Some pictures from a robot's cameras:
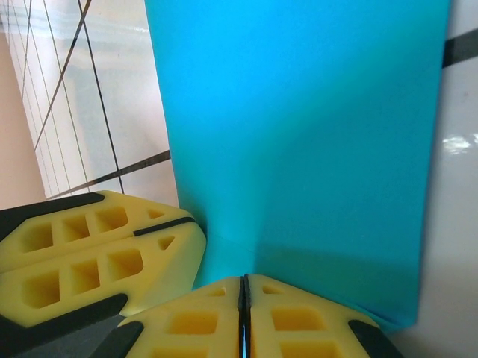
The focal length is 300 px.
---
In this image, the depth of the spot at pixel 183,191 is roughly 12.4 cm.
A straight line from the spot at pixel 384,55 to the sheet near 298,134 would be 2.5 cm long.
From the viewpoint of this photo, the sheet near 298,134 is 7.3 cm away.
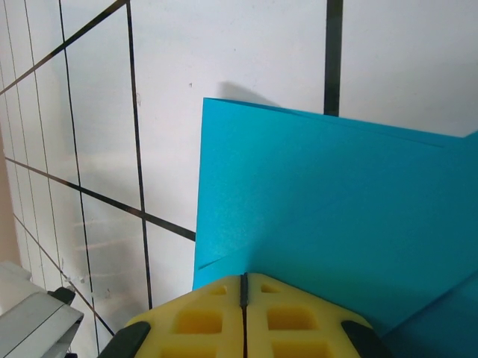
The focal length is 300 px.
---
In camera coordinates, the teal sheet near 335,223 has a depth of 6.8 cm.
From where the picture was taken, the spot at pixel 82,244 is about 23.3 cm away.
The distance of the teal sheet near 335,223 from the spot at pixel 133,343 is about 4.9 cm.
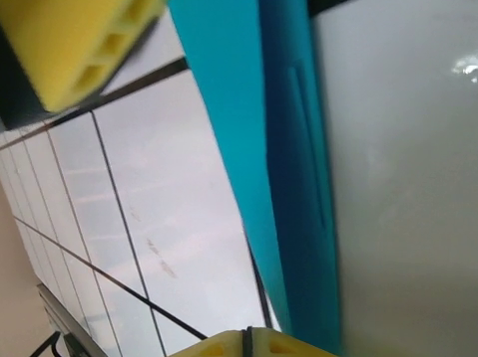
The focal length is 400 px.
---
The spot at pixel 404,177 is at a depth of 6.7 cm.
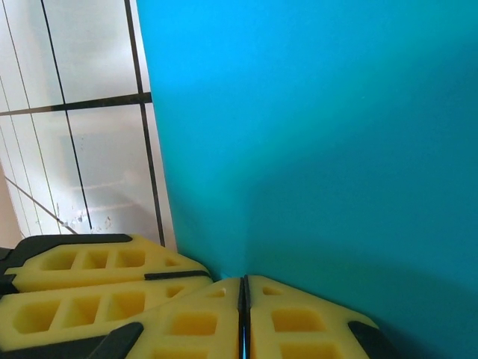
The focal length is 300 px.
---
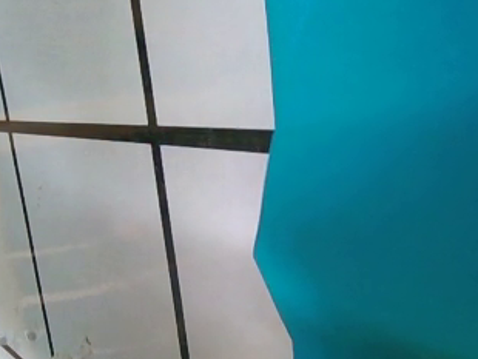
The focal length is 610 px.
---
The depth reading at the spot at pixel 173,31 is 12.0 cm.
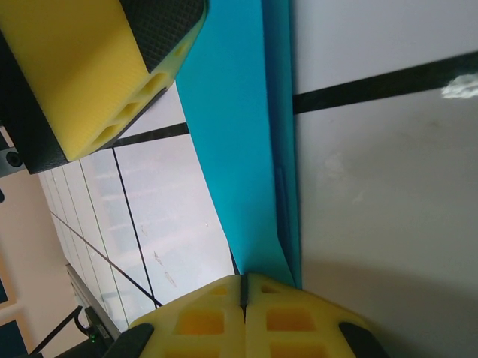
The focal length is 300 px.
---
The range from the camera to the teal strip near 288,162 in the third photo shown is 8.3 cm.
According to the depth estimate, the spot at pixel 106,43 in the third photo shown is 10.1 cm from the camera.
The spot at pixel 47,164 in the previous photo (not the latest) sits 19.2 cm from the camera.
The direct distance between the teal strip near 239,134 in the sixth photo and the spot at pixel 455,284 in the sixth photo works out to 5.4 cm.
